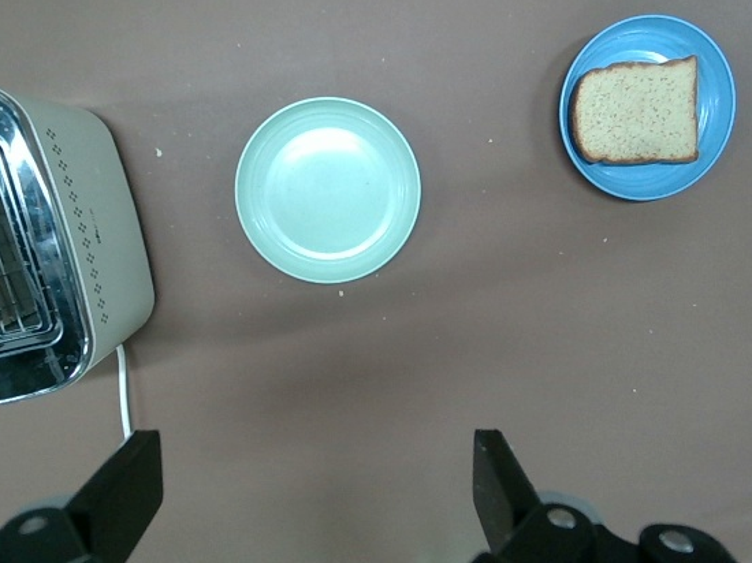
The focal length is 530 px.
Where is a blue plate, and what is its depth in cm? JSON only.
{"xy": [721, 66], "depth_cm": 56.9}
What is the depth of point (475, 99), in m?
0.584
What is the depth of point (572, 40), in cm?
58.1
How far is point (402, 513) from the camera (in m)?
0.646
